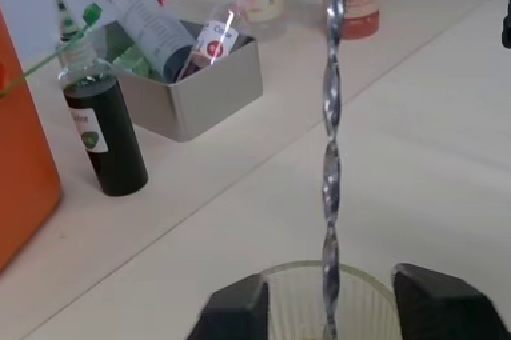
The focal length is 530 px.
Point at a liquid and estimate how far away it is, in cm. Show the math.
Location: (119, 166)
Opposite edges: (87, 77), (128, 194)
Size in the image = √((128 - 87)² + (194 - 77)²) = 124 px
Actual size ≈ 8.9 cm
Distance = focal length × actual size / size in the image = 530 × 8.9 / 124 = 38.0 cm
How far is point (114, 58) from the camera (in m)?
0.516
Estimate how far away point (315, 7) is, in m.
0.667
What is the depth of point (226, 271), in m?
0.334
